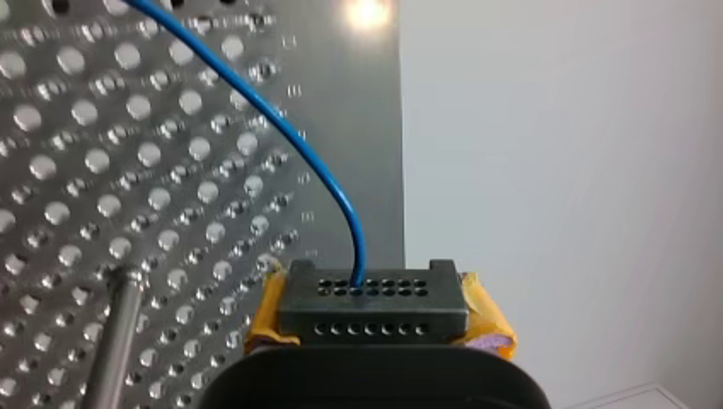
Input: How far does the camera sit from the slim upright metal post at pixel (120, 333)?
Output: approximately 7.6 in
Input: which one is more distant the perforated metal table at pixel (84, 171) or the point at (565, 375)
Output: the point at (565, 375)
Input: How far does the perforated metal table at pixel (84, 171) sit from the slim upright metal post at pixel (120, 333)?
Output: approximately 2.7 in
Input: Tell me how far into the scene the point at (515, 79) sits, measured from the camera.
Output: approximately 29.0 in
